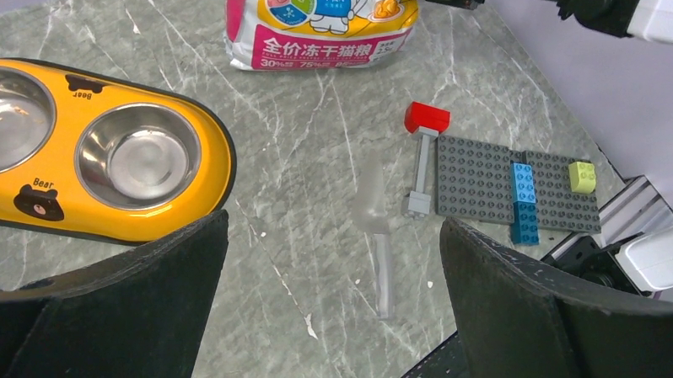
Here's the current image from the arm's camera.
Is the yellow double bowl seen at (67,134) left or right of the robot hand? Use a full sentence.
In this image, the yellow double bowl seen at (67,134) sits on the gripper's left.

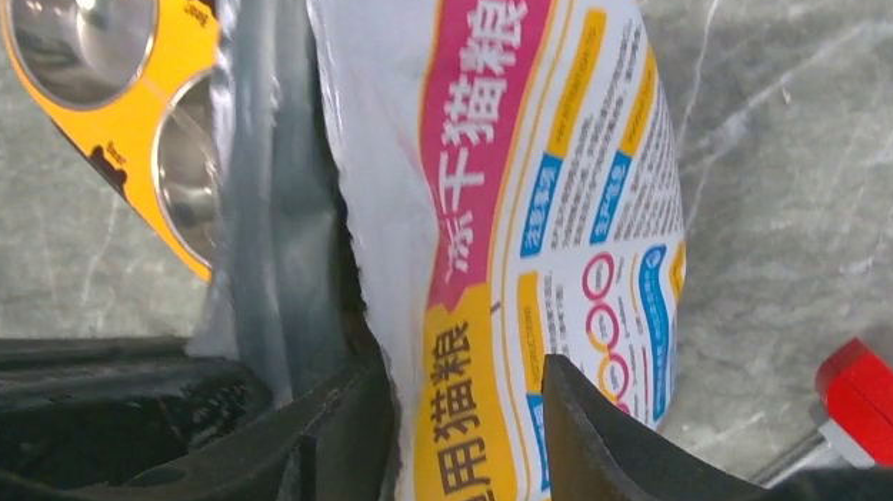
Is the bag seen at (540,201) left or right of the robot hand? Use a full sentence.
In this image, the bag seen at (540,201) sits on the gripper's right.

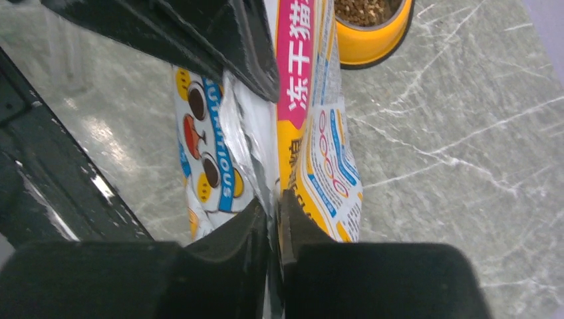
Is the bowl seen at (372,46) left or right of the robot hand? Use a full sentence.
In this image, the bowl seen at (372,46) sits on the gripper's right.

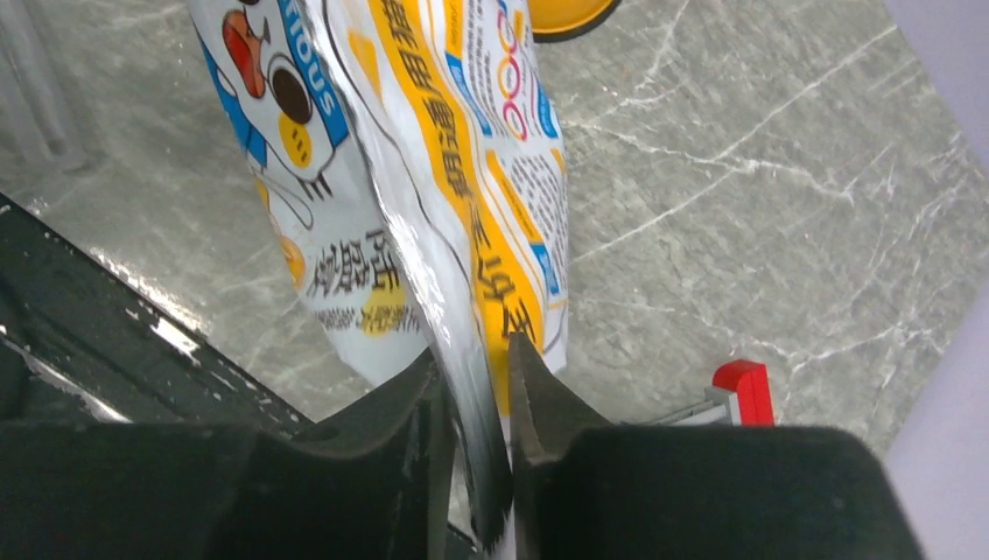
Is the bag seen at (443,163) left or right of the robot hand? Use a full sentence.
In this image, the bag seen at (443,163) sits on the gripper's left.

